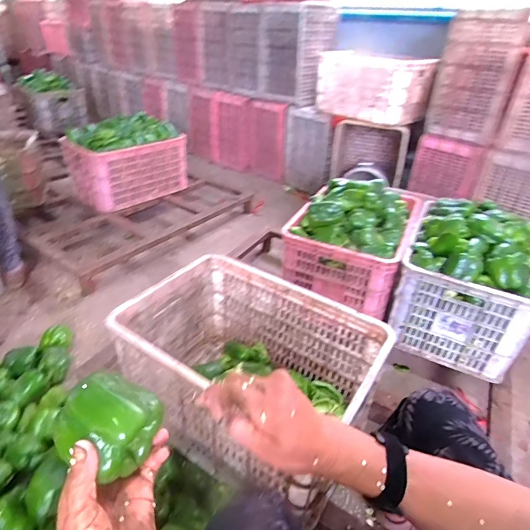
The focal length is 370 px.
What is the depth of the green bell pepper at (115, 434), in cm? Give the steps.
Endpoints: (147, 390), (98, 483)
Actual span: about 10.0 cm
Span in pixels = sqrt((147 - 98)^2 + (483 - 390)^2) = 105 px
Depth = focal length * actual span / span in pixels = 370 * 10.0 / 105 = 35.2 cm
